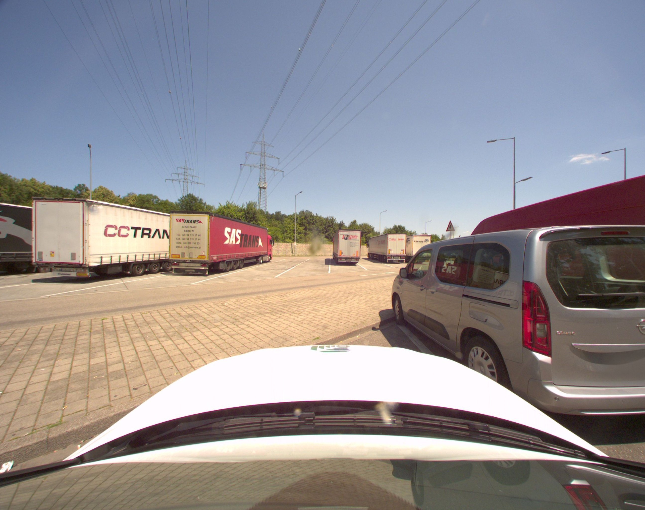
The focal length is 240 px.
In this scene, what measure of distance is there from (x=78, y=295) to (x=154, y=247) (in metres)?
7.37

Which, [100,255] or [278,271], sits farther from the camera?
[278,271]

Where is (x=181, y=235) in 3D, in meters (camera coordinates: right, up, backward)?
(-9.07, 1.11, -15.05)

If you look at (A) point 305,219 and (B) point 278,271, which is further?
(A) point 305,219

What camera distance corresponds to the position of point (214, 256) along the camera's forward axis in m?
15.8

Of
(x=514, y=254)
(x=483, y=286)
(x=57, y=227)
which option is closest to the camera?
(x=514, y=254)

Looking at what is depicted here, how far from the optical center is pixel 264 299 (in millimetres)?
7199

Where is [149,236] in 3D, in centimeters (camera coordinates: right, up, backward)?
(-1127, 106, -1530)

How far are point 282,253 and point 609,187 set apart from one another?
45295 mm

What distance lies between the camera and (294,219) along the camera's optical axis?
182 ft

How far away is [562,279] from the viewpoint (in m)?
2.15

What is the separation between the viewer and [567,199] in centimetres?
417

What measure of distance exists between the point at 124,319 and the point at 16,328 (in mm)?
2121

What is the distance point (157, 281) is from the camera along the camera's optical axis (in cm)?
1302

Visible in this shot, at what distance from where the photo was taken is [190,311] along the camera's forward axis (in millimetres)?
5791

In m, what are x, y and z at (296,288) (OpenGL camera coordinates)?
(-1.29, -1.46, -10.20)

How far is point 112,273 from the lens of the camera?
12963 mm

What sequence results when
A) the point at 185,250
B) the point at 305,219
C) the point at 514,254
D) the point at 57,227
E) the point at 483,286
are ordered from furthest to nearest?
the point at 305,219 > the point at 185,250 > the point at 57,227 > the point at 483,286 > the point at 514,254

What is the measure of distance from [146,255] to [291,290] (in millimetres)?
12009

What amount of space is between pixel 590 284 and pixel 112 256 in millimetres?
17368

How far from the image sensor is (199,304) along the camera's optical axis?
21.3 feet

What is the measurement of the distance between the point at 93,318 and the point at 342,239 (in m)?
22.8

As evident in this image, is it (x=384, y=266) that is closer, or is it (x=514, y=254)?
(x=514, y=254)
